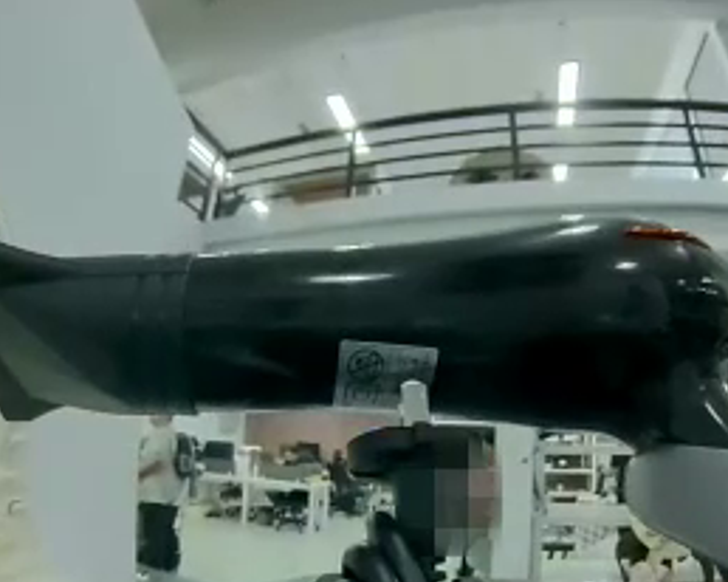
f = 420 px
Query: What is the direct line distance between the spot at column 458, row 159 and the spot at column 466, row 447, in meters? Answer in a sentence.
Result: The actual distance between the spot at column 458, row 159 and the spot at column 466, row 447 is close to 3.24 m.
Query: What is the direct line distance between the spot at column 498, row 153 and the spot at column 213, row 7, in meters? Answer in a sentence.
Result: The actual distance between the spot at column 498, row 153 and the spot at column 213, row 7 is close to 3.25 m.
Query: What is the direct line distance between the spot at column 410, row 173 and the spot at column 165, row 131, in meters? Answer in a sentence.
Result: The actual distance between the spot at column 410, row 173 and the spot at column 165, row 131 is close to 2.27 m.
